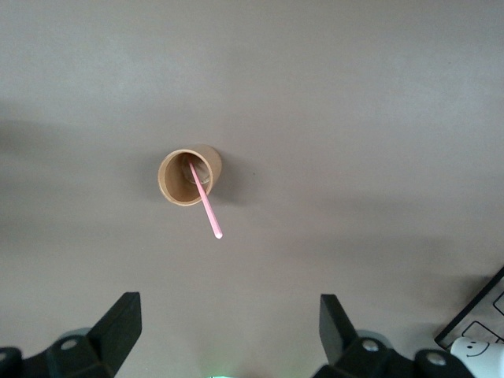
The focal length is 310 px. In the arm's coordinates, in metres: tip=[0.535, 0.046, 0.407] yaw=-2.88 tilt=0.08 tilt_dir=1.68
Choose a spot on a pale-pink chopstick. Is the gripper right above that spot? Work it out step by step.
Pale-pink chopstick: at (205, 204)
Going straight down, the gripper lands at: (248, 180)
Gap right in the image ≈ -0.055 m
Gap up in the image ≈ -0.009 m
Image right, in the arm's axes = (cos(yaw), sin(yaw)) = (cos(-2.88), sin(-2.88)) = (-0.966, -0.259)
Image up, in the arm's axes = (-sin(yaw), cos(yaw)) = (0.259, -0.966)
Move = gap right × image right + gap up × image up = -0.055 × (-0.966, -0.259) + (-0.009) × (0.259, -0.966) = (0.051, 0.023) m
New position = tip + move = (0.535, 0.046) + (0.051, 0.023) = (0.586, 0.069) m
Length of the move = √(0.051² + 0.023²) = 0.056 m
Lined up (within 0.02 m)? 0.056 ≥ 0.02, so no
